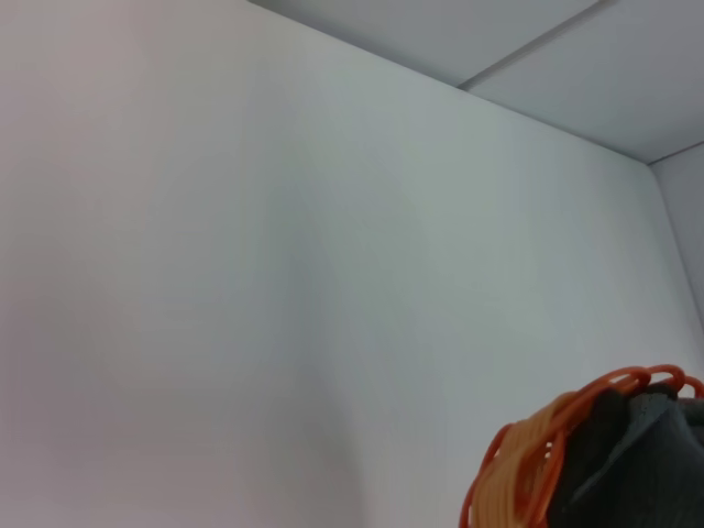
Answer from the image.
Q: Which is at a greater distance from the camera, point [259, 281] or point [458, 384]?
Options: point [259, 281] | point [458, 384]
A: point [458, 384]
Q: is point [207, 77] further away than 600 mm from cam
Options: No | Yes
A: No
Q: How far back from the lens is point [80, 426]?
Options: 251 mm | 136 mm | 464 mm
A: 251 mm
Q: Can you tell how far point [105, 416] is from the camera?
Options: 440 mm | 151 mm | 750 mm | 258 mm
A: 258 mm
